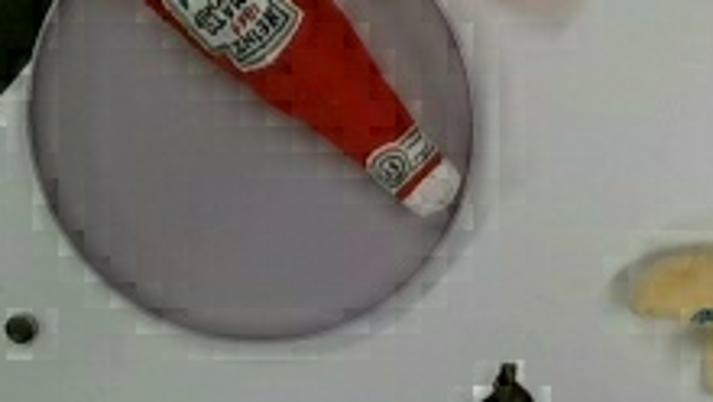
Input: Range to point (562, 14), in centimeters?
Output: 59.7 centimeters
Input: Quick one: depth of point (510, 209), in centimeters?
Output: 59.0 centimeters
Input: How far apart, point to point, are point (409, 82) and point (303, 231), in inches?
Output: 4.3 inches
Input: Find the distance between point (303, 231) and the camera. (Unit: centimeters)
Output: 59.5 centimeters
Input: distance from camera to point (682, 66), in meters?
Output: 0.591 meters
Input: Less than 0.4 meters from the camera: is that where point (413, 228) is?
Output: No
